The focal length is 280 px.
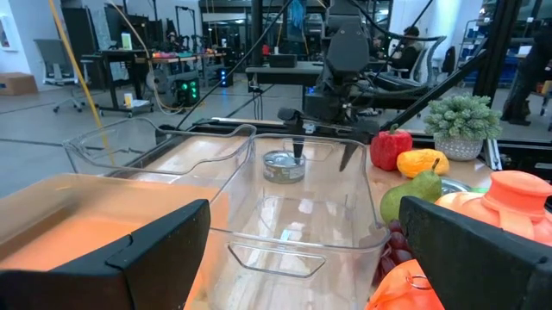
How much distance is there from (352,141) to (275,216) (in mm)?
172

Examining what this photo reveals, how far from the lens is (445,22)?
145.01 inches

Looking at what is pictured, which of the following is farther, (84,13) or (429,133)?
(84,13)

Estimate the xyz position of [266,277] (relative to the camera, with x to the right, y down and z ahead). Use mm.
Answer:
(-13, 129, 300)

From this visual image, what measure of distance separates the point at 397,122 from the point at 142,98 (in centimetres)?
434.5

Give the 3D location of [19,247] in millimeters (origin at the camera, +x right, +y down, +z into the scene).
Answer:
(-312, 108, 334)

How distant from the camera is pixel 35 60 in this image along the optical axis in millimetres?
4292

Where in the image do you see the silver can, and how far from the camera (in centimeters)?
(284, 166), 48.5 centimeters

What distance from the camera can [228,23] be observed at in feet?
13.957

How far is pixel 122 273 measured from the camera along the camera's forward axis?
58mm

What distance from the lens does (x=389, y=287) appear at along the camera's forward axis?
200 millimetres

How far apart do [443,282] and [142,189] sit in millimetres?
344

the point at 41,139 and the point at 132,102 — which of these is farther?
the point at 132,102

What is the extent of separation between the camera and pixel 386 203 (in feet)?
1.214

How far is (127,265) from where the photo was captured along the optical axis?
0.059 metres

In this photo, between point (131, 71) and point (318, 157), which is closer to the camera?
point (318, 157)

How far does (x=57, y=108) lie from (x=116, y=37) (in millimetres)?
1307

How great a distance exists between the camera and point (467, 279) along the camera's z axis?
0.239 feet

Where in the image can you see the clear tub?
[285, 216]
